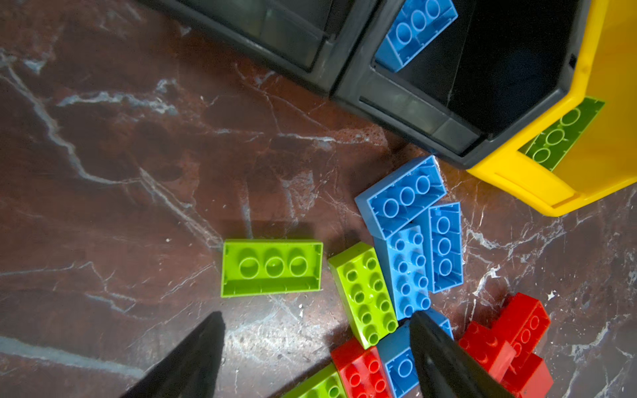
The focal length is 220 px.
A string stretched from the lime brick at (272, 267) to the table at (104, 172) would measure 0.109 m.
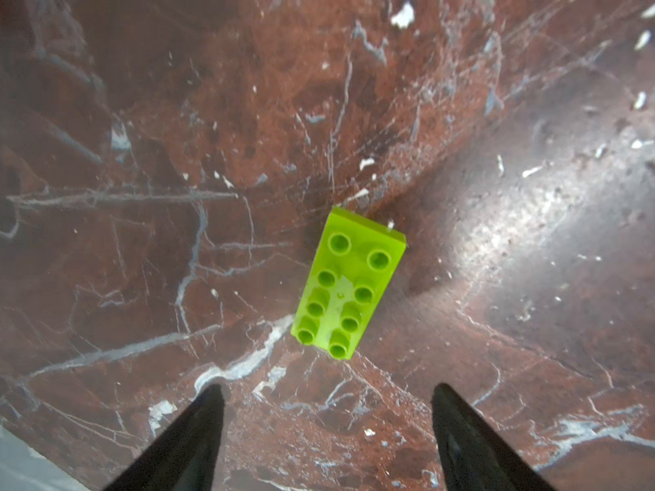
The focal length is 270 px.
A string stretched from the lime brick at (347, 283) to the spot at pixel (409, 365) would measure 0.058 m.
